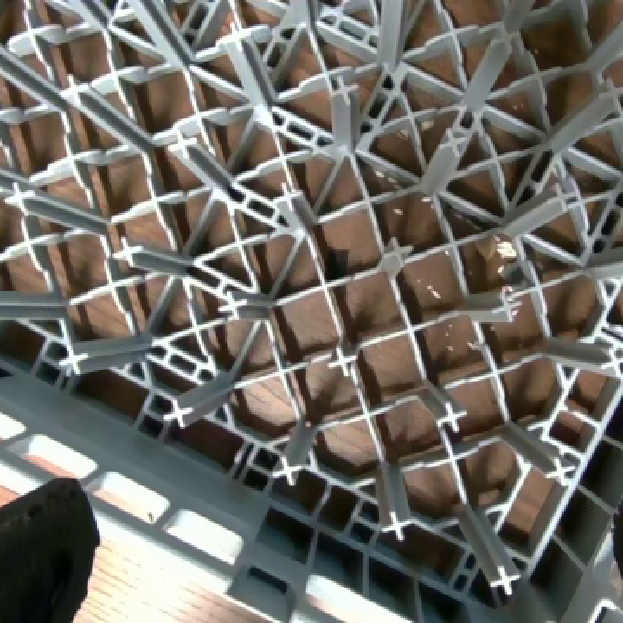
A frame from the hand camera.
> I want to know how far the rack seen at (367,260) is from the camera.
(A) 63.6 centimeters
(B) 33.4 centimeters
(B) 33.4 centimeters
> Find the left/right offset of the rack seen at (367,260) relative to the tips of the gripper. (Unit: centimeters)
0.8 centimeters to the right
